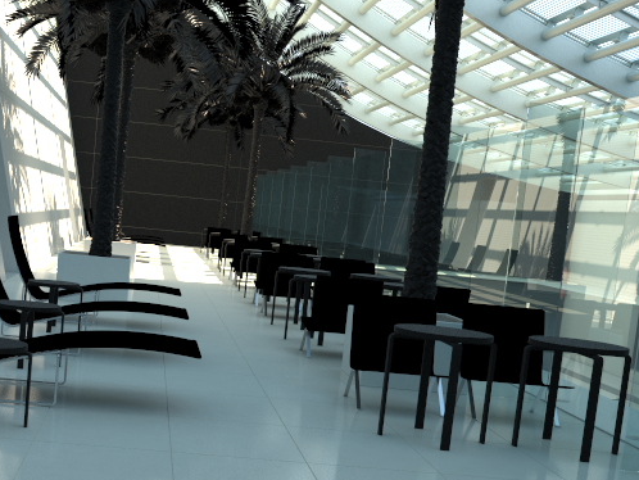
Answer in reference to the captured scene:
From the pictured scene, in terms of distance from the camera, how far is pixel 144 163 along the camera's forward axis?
40.3 m

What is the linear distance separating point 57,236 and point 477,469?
22.1 m

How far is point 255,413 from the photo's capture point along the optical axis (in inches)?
319

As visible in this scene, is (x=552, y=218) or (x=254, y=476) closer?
(x=254, y=476)

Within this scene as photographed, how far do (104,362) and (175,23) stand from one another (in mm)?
9616

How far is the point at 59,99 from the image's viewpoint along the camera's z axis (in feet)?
117

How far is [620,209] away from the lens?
9.29 metres

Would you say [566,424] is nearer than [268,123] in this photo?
Yes

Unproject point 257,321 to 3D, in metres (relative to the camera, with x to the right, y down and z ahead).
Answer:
(-0.85, 1.11, 15.12)

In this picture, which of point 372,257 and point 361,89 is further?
point 361,89

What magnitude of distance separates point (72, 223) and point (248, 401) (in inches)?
1080

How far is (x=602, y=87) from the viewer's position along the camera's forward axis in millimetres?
23120

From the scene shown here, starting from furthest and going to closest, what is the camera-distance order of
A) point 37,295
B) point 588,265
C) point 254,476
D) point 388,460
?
1. point 37,295
2. point 588,265
3. point 388,460
4. point 254,476

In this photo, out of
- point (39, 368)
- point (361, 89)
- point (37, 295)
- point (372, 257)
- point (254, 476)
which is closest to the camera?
point (254, 476)

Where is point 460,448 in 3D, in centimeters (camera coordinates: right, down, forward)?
(96, 143, 766)

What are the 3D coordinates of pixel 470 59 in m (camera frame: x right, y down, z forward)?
(3.66, -4.37, 28.63)

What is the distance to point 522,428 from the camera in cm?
879

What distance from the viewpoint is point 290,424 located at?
7863 millimetres

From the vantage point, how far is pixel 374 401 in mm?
9322

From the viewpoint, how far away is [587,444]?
7668 millimetres

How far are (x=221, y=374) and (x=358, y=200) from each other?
9.10 m

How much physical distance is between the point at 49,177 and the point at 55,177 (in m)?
1.98

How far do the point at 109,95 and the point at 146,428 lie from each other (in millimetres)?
9458
